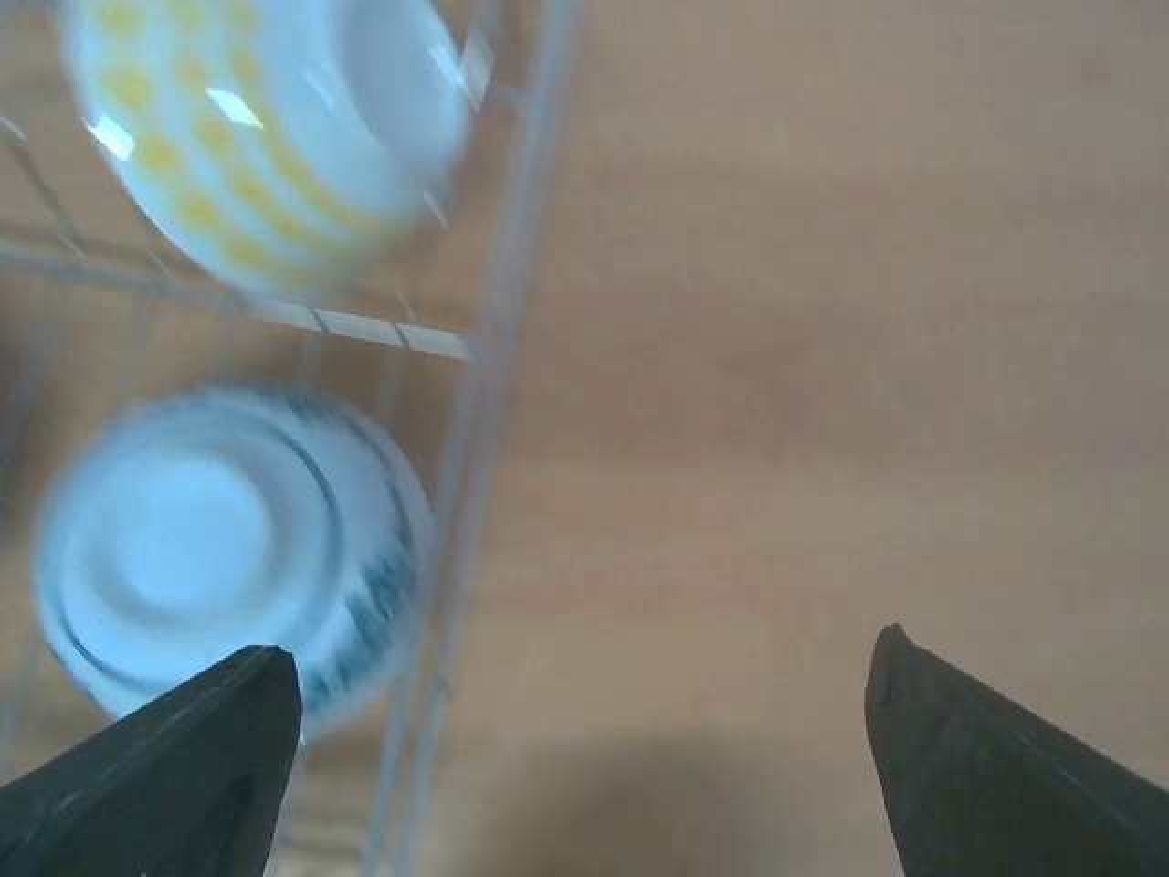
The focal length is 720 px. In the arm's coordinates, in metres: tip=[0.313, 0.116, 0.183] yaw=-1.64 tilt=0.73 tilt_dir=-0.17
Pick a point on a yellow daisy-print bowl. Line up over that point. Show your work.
Yellow daisy-print bowl: at (282, 136)
Where the gripper would land: (539, 655)
Gap right in the image ≈ -0.073 m
Gap up in the image ≈ 0.130 m
Image right, in the arm's axes = (cos(yaw), sin(yaw)) = (cos(-1.64), sin(-1.64)) = (-0.069, -0.998)
Image up, in the arm's axes = (-sin(yaw), cos(yaw)) = (0.998, -0.069)
Move = gap right · image right + gap up · image up = -0.073 · (-0.069, -0.998) + 0.130 · (0.998, -0.069) = (0.135, 0.064) m
Goal = tip + move = (0.313, 0.116) + (0.135, 0.064) = (0.448, 0.180) m
Distance to move = √(0.135² + 0.064²) = 0.149 m
Lined up already (within 0.02 m)? 0.149 ≥ 0.02, so no
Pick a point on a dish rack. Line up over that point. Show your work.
Dish rack: at (115, 324)
Where the gripper would land: (539, 655)
Gap right in the image ≈ -0.168 m
Gap up in the image ≈ 0.122 m
Image right, in the arm's axes = (cos(yaw), sin(yaw)) = (cos(-1.64), sin(-1.64)) = (-0.069, -0.998)
Image up, in the arm's axes = (-sin(yaw), cos(yaw)) = (0.998, -0.069)
Move = gap right · image right + gap up · image up = -0.168 · (-0.069, -0.998) + 0.122 · (0.998, -0.069) = (0.133, 0.159) m
Goal = tip + move = (0.313, 0.116) + (0.133, 0.159) = (0.446, 0.275) m
Distance to move = √(0.133² + 0.159²) = 0.207 m
Lined up already (within 0.02 m)? 0.207 ≥ 0.02, so no
